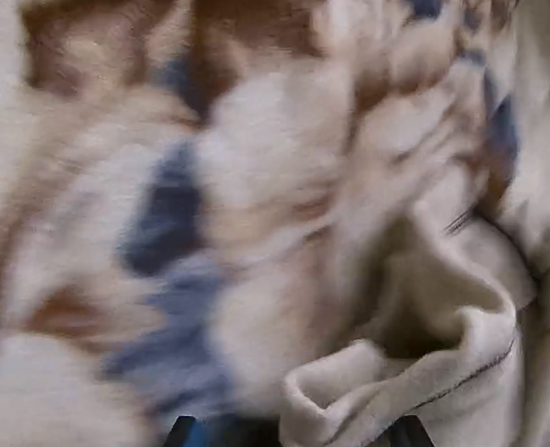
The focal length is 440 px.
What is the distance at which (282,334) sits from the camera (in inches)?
6.03

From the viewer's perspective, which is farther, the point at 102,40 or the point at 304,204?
the point at 304,204

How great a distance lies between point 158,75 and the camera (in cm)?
12.0

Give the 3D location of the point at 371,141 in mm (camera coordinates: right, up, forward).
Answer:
(39, 35, 173)

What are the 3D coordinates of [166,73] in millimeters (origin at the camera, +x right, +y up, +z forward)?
(-32, 46, 122)

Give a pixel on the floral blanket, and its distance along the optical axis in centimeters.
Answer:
(44, 226), 10.5 centimeters

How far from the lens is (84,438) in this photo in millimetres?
110

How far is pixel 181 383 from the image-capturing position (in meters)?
0.130

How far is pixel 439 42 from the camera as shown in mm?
194

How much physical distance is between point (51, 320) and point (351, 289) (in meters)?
0.114

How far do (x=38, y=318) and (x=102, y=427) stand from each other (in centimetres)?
3.9

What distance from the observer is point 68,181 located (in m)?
0.108

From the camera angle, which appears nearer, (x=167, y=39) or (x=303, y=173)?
(x=167, y=39)

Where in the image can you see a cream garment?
[433, 325]

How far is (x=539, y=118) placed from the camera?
0.864 feet

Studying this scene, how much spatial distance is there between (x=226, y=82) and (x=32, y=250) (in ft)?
0.252

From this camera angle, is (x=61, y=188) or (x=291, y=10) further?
(x=291, y=10)

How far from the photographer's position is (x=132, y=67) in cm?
11.6

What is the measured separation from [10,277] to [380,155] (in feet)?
0.472
